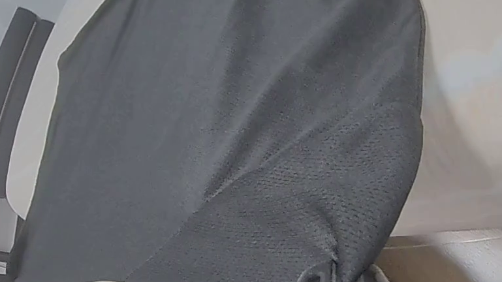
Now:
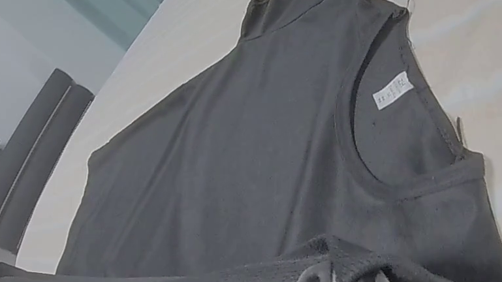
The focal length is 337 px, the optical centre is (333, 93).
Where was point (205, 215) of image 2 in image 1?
[161, 55]
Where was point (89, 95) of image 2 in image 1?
[51, 25]
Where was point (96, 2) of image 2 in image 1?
out of view
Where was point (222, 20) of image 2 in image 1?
out of view
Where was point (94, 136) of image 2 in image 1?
[62, 45]
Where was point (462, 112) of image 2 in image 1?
out of view
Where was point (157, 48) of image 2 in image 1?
out of view
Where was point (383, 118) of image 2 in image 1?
out of view
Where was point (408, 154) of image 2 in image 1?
out of view
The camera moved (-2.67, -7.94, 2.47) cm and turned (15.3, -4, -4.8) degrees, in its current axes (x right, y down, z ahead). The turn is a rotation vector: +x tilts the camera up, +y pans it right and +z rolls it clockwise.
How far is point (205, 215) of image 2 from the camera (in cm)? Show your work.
Match in image 1: (161, 55)
Lens distortion: too large to triangulate
Depth ~ 29.0 cm
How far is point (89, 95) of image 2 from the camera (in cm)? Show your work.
Match in image 1: (51, 25)
Lens distortion: too large to triangulate
Depth ~ 205.1 cm
